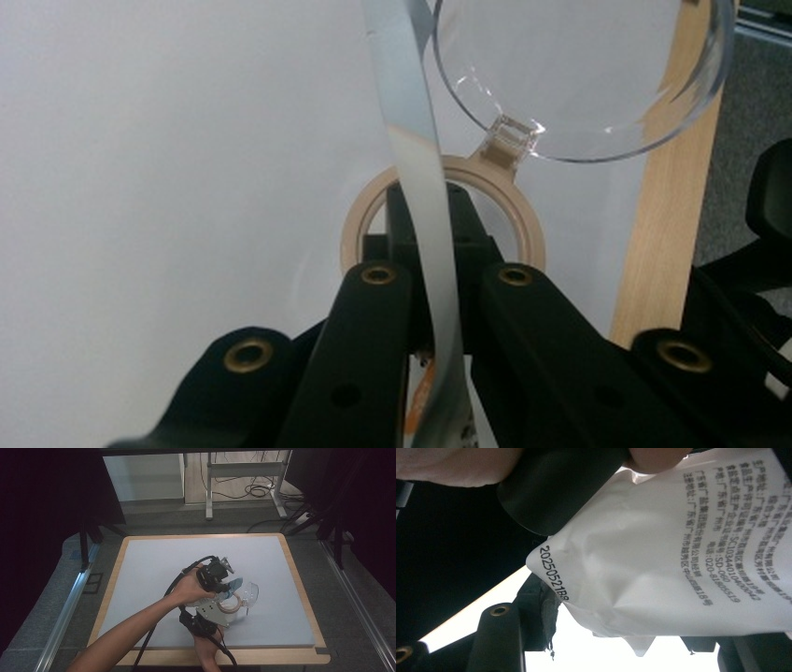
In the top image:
What's the camera's distance to the surface at [252, 78]?
Answer:
11.0 inches.
Say the depth of the surface at [53, 129].
Answer:
10.6 inches.
Range to the surface at [158, 97]?
Answer:
10.9 inches.
How far does the camera sit from the surface at [240, 112]?
Answer:
10.8 inches.
Estimate the distance between the camera and the surface at [334, 292].
Answer:
9.7 inches.
What's the depth of the surface at [353, 168] in this frame?
Answer:
10.4 inches.
How much distance lies between the surface at [334, 292] and the surface at [353, 168], point to point?
Answer:
3.2 inches.
